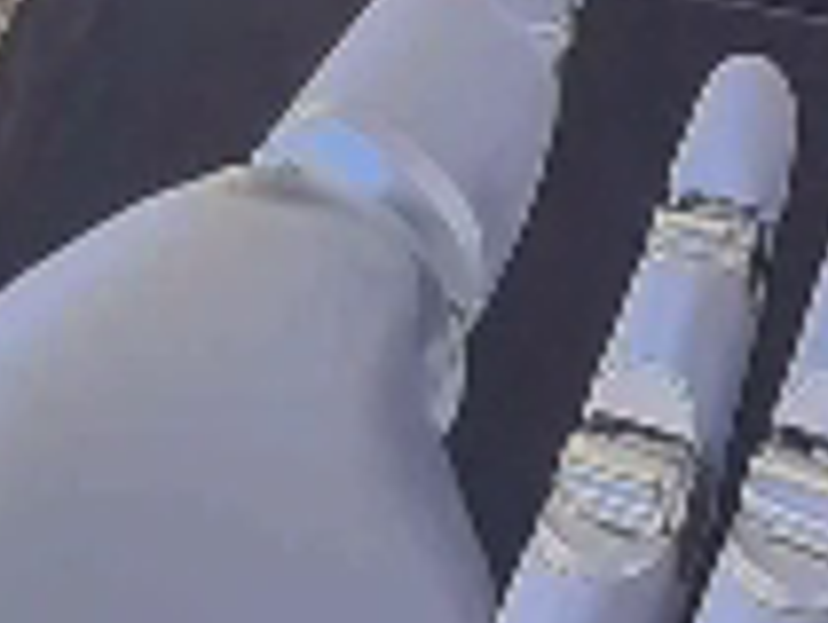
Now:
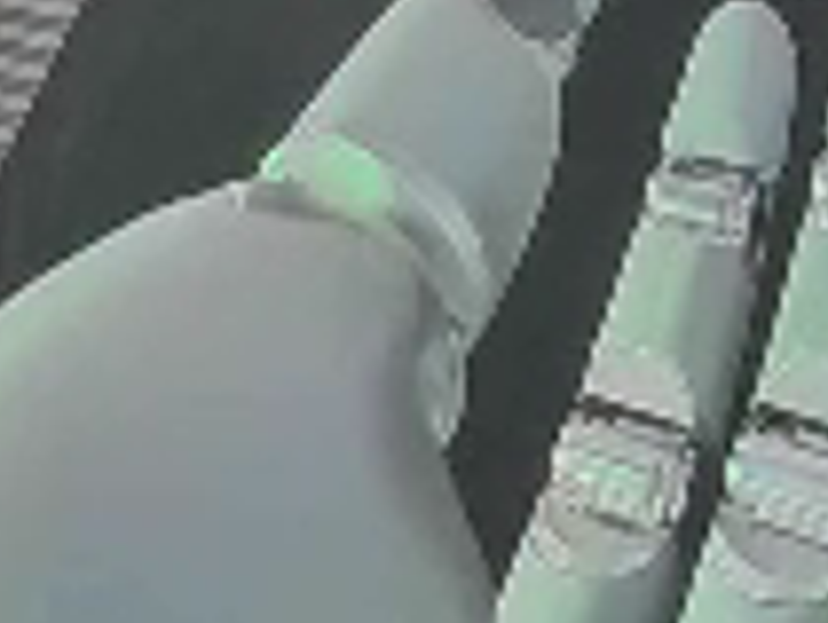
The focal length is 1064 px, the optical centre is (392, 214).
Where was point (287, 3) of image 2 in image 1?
out of view
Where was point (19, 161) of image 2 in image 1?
out of view
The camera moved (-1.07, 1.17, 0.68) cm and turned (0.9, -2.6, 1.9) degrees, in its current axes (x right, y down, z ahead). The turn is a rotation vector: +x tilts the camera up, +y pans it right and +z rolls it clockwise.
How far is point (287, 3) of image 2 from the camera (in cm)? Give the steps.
Same point in image 1: out of view, so can't triangulate
Depth ≈ 97.3 cm
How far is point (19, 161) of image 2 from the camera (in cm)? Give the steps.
Same point in image 1: out of view, so can't triangulate
Depth ≈ 112.8 cm
